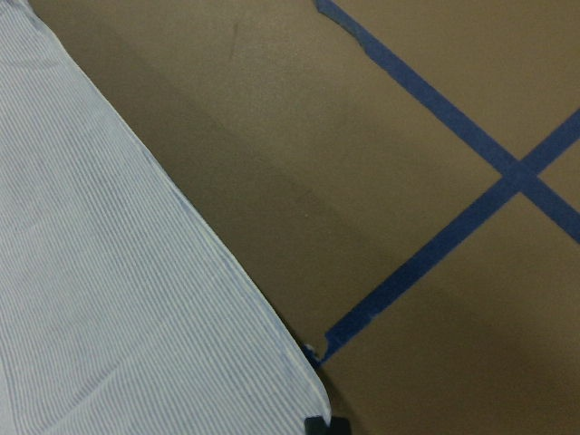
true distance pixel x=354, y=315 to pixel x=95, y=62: 23 cm
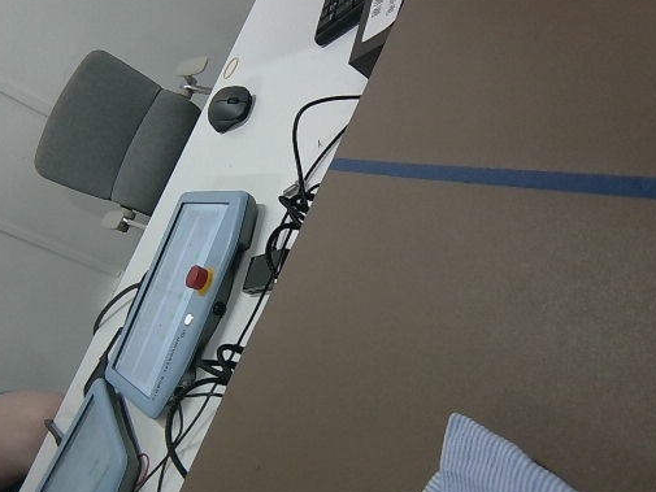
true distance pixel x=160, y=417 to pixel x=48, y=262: 163 cm
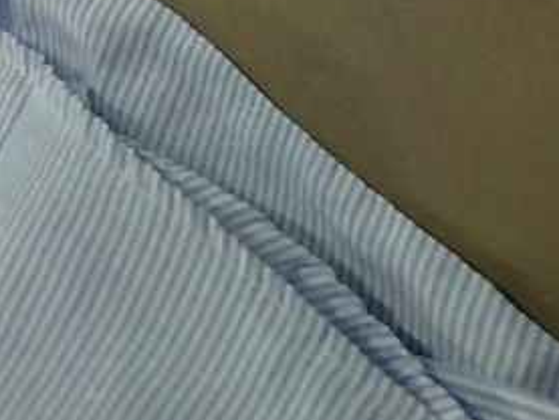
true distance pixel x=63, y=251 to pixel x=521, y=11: 9 cm
